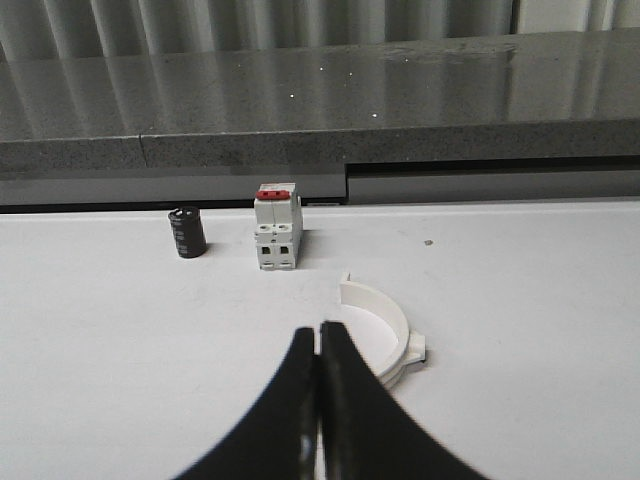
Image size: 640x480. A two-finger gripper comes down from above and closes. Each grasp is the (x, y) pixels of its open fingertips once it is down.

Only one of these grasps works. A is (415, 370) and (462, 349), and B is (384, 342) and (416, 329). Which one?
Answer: B

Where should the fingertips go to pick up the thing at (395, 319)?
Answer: [[378, 330], [414, 322]]

